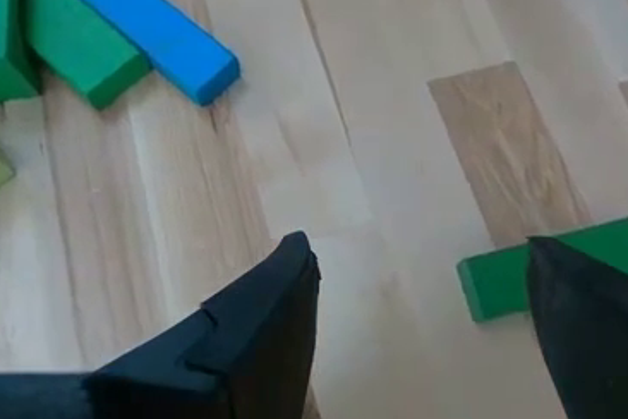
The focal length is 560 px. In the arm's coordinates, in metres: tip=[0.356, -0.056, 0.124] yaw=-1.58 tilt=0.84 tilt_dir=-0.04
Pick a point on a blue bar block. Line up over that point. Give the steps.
Blue bar block: pixel (191, 59)
Going straight down, the gripper lands at: (388, 360)
Error right in the image ≈ -0.083 m
Error up in the image ≈ 0.116 m
Image right, in the arm's axes = (cos(yaw), sin(yaw)) = (cos(-1.58), sin(-1.58)) = (-0.009, -1.000)
Image up, in the arm's axes = (-sin(yaw), cos(yaw)) = (1.000, -0.009)
Move = error right * image right + error up * image up = -0.083 * (-0.009, -1.000) + 0.116 * (1.000, -0.009) = (0.117, 0.082) m
New position = tip + move = (0.356, -0.056) + (0.117, 0.082) = (0.473, 0.026) m
Length of the move = sqrt(0.117^2 + 0.082^2) = 0.143 m
Already lined up (within 0.02 m)? 0.143 >= 0.02, so no
